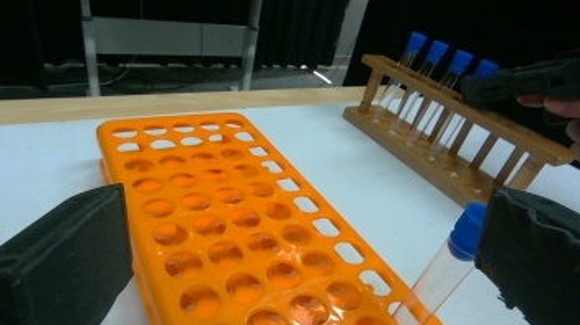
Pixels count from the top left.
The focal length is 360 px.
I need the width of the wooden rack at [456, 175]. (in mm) 86 mm.
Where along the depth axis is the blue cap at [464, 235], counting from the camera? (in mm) 134 mm.
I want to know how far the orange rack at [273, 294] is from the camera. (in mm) 170 mm.
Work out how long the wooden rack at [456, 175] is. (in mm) 216 mm.
